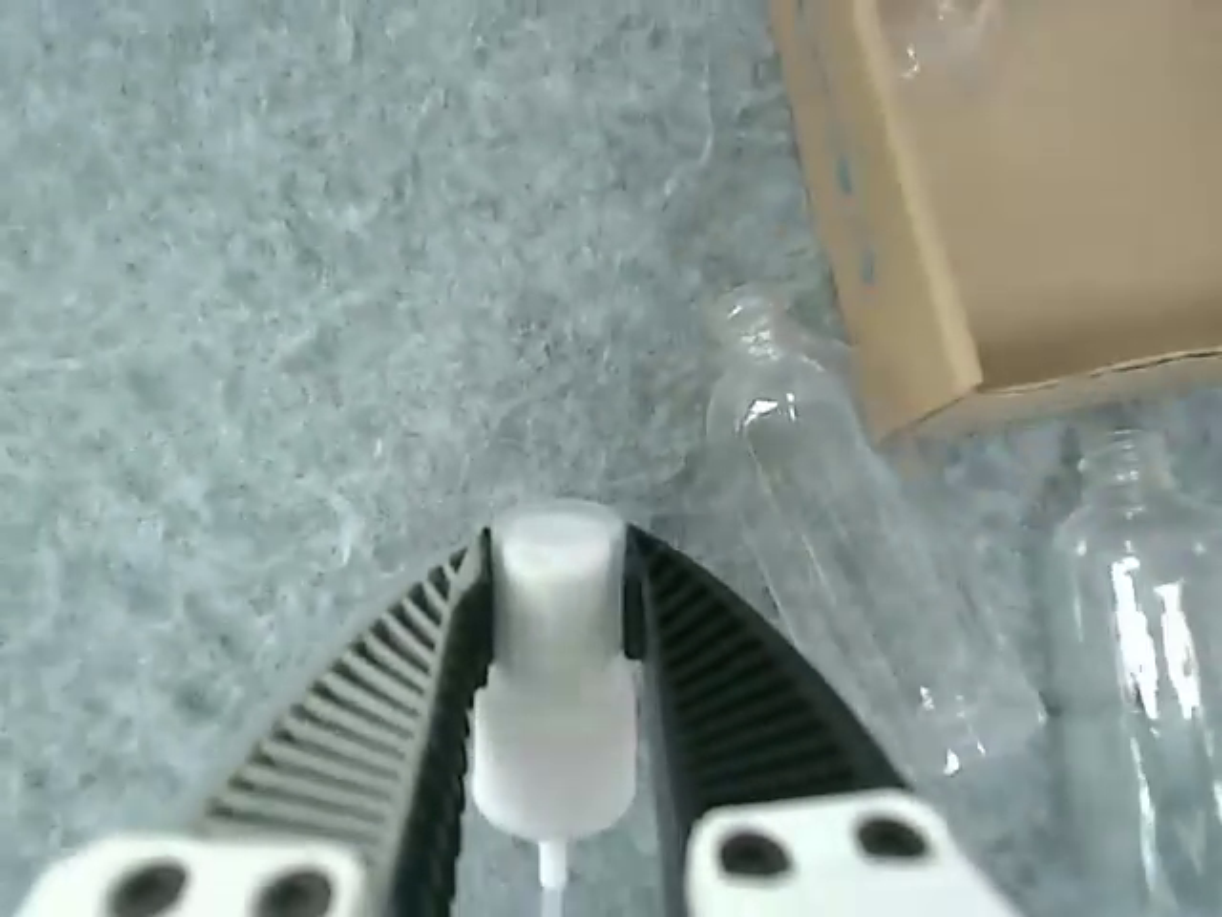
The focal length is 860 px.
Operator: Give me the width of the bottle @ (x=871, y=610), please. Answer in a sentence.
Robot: A grasp on the bottle @ (x=871, y=610) requires a jaw opening of about 4.1cm.
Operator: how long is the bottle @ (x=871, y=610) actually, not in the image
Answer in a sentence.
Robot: Tip to tip, the bottle @ (x=871, y=610) measures about 11.6cm.
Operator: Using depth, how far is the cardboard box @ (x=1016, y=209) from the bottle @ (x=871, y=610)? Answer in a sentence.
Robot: The distance of the cardboard box @ (x=1016, y=209) from the bottle @ (x=871, y=610) is about 12.0cm.
